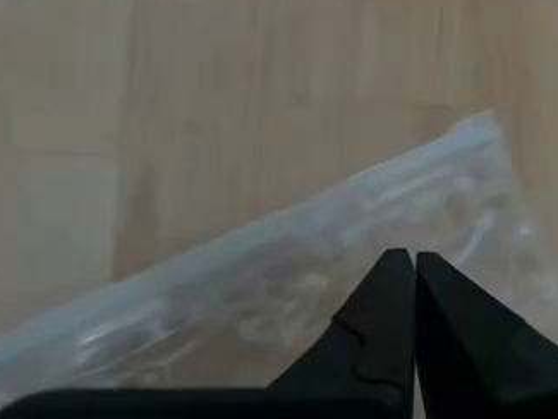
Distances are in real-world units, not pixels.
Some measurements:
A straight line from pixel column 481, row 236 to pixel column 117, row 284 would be 9 centimeters long.
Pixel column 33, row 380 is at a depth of 13 centimeters.
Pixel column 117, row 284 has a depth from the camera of 13 centimeters.
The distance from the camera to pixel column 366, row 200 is 13 centimeters.
